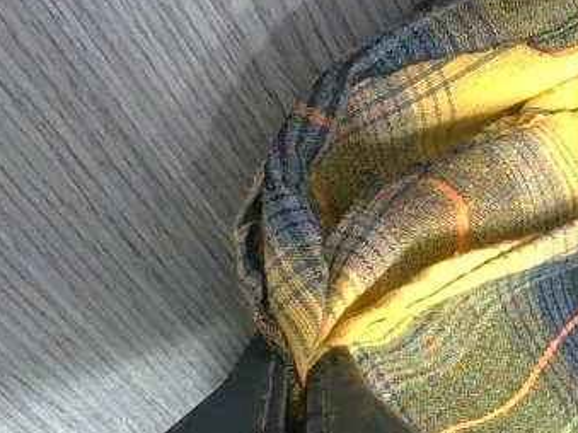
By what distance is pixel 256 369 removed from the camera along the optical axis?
11.6 centimetres

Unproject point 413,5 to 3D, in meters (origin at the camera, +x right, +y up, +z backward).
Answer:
(0.026, 0.044, -0.155)

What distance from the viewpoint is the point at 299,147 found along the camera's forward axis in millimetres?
140

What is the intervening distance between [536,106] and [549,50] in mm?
13

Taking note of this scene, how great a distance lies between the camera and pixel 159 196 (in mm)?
142

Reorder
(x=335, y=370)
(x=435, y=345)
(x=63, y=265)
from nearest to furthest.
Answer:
1. (x=335, y=370)
2. (x=63, y=265)
3. (x=435, y=345)

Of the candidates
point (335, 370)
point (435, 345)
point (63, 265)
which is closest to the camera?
point (335, 370)

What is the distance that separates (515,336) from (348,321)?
0.056 metres

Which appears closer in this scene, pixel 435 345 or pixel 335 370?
pixel 335 370

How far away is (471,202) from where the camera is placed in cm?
14.9

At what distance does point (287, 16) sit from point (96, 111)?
1.61 inches

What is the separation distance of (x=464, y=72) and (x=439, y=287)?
0.043 m

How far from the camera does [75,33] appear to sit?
129 millimetres

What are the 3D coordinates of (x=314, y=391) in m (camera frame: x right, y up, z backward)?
(0.004, -0.026, -0.106)

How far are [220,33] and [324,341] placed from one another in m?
0.060

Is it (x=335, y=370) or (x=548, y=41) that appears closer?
(x=335, y=370)

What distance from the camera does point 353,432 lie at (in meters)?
0.089

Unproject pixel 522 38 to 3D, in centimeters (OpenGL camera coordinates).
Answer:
(4.7, 3.6, -14.8)

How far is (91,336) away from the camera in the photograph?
14.4 cm

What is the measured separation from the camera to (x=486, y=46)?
14.6cm

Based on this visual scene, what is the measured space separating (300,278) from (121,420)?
2.05 inches

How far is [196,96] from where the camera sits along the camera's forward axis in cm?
14.1

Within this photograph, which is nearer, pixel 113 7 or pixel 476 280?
pixel 113 7
